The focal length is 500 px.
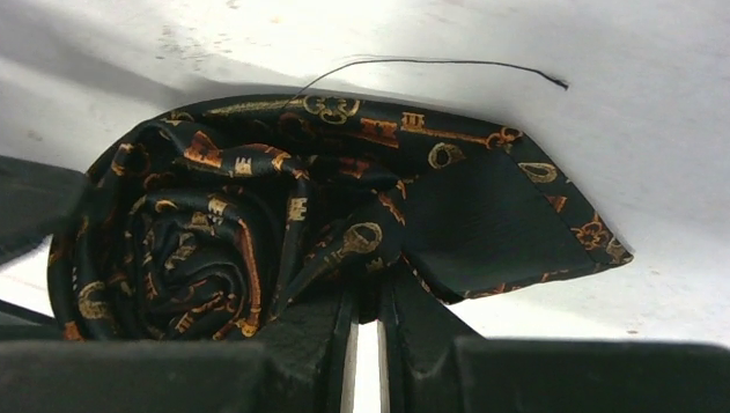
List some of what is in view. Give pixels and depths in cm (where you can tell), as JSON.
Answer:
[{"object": "thin loose thread", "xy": [434, 61]}, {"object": "roll", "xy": [237, 227], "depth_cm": 12.6}]

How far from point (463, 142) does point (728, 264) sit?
8.1cm

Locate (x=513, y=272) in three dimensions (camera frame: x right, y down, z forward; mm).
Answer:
(39, 17, 130)

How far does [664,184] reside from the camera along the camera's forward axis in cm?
11.3

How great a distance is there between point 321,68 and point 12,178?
0.216 ft

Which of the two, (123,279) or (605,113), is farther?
(123,279)

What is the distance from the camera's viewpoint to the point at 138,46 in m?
0.12

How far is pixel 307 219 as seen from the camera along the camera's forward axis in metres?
0.12

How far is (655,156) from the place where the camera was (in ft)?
0.35

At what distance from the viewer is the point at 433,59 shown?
0.332ft

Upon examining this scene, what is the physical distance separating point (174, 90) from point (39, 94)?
4.5 centimetres

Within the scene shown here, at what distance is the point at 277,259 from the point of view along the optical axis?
0.12m

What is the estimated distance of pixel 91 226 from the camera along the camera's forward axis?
128mm

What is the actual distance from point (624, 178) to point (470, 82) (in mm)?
44

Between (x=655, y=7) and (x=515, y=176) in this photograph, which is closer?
(x=655, y=7)

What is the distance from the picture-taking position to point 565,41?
9.1cm

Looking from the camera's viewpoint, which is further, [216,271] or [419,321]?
[216,271]

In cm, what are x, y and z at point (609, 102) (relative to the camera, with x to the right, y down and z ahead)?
(4.9, -2.1, 9.9)
